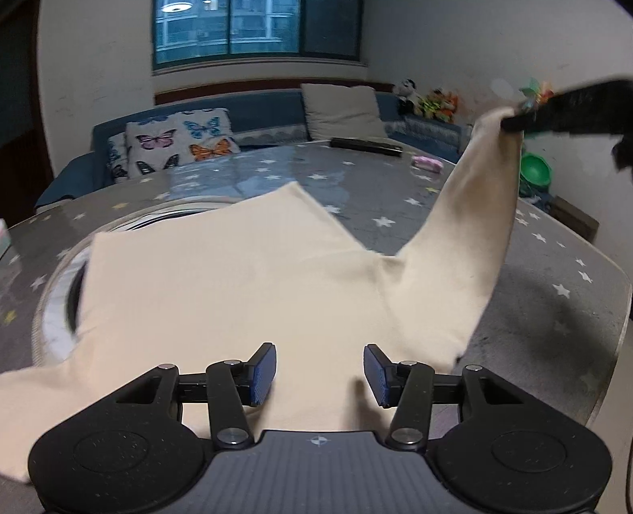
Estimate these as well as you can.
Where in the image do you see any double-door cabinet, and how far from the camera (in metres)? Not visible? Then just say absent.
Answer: absent
Where in the image can you see a sleeve? Not visible? Then just say absent.
Answer: (x=471, y=220)
dist the point at (x=478, y=53) to the grey star-patterned table located at (x=398, y=188)? Not visible? Then just say absent.
Answer: 2.079 m
